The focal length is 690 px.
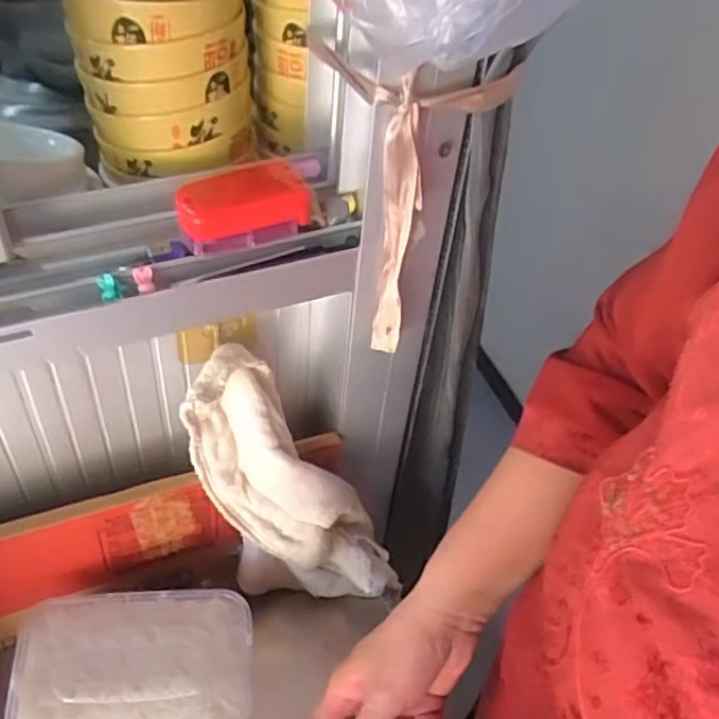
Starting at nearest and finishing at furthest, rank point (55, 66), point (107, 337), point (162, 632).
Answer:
point (107, 337)
point (162, 632)
point (55, 66)

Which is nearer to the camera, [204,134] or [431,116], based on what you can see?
[431,116]

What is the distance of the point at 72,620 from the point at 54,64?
1.566ft

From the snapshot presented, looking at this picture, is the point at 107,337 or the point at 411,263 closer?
the point at 107,337

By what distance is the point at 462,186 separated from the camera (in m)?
0.443

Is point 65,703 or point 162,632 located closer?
point 65,703

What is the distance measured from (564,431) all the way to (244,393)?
20.3 cm

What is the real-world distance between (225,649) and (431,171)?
0.331 metres

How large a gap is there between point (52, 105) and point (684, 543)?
58.6cm

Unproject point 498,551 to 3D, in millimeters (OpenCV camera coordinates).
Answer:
(81, 116, 407)

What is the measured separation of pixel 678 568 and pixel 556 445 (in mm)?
181

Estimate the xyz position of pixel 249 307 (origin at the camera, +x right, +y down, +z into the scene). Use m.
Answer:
(-0.069, -0.030, 0.425)

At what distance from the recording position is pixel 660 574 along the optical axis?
0.246 m

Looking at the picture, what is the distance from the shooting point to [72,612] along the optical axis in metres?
0.444

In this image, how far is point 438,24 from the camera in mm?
318

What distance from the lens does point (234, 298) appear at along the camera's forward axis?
0.415 m

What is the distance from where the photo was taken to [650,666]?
0.238 metres

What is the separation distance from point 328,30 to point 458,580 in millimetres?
331

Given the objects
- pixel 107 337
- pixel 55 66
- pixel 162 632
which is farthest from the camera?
pixel 55 66

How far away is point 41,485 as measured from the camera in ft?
1.529

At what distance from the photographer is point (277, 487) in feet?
1.599

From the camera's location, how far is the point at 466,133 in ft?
1.380

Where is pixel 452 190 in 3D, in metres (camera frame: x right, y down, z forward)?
(0.052, -0.096, 0.441)
